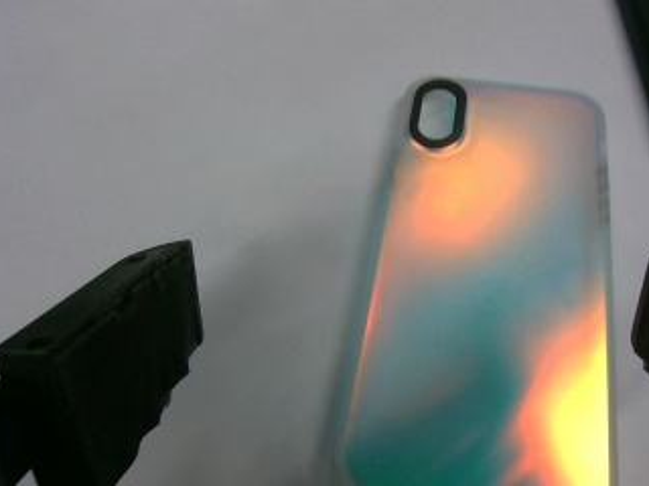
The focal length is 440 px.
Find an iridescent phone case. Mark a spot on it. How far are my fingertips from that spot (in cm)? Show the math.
Where the fingertips would meet: pixel (412, 273), depth ≈ 11.4 cm
Iridescent phone case: pixel (475, 406), depth ≈ 12.9 cm
Ahead = object depth - fingertip depth = 12.9 - 11.4 = 1.5 cm
Right of the fingertips ≈ 2.0 cm
Down from the fingertips ≈ 4.0 cm
Total distance = √(ahead² + right² + down²) = √(1.5² + 2.0² + 4.0²) = 4.7 cm
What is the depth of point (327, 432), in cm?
12.7
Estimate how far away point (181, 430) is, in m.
0.13
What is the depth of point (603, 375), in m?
0.13
